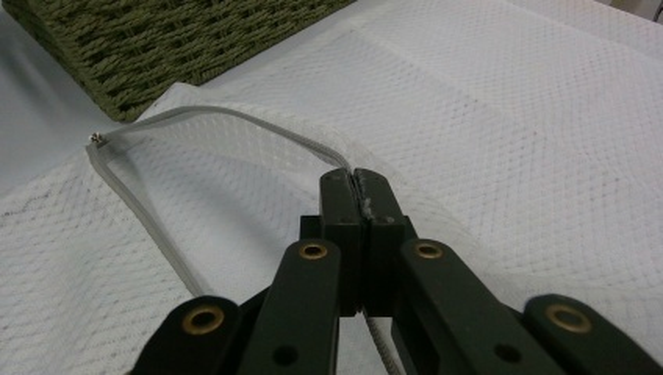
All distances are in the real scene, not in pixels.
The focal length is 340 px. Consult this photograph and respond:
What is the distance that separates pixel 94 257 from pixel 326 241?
158 millimetres

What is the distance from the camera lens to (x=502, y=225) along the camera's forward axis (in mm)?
180

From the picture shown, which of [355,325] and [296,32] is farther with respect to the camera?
[296,32]

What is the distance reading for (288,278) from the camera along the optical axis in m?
0.065

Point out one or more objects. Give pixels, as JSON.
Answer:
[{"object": "mesh", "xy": [507, 117]}]

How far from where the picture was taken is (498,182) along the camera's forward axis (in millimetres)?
197

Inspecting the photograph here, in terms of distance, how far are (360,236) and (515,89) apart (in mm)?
221

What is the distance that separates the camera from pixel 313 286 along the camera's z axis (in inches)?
2.48

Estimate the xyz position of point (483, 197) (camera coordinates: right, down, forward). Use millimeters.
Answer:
(86, 6, 191)

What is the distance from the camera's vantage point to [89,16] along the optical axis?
0.187 metres

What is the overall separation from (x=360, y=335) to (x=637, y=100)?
0.824 feet

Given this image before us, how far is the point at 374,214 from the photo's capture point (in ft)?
0.274

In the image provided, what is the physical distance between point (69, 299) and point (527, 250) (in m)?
0.227

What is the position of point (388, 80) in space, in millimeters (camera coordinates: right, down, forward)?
(43, -80, 254)

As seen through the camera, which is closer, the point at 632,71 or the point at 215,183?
the point at 215,183

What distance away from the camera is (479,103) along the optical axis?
236mm

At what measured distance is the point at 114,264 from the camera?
0.172m

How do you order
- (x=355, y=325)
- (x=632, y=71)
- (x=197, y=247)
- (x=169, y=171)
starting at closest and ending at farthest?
(x=355, y=325)
(x=197, y=247)
(x=169, y=171)
(x=632, y=71)
